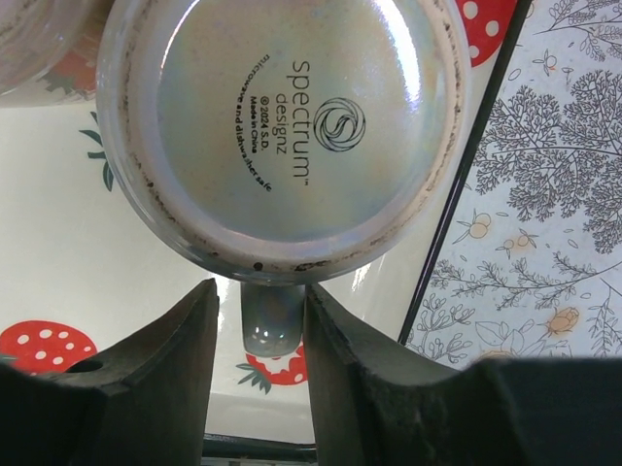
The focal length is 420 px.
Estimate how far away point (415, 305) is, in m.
0.234
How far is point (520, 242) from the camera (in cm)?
24.4
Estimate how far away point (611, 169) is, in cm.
23.6
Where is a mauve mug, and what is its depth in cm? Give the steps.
Location: (281, 104)
Opposite edges: (117, 178), (441, 178)
Apparent size = 441 - 117 = 324 px
Real size ≈ 7.4 cm
Distance = focal length · real size / apparent size = 420 · 7.4 / 324 = 9.6 cm
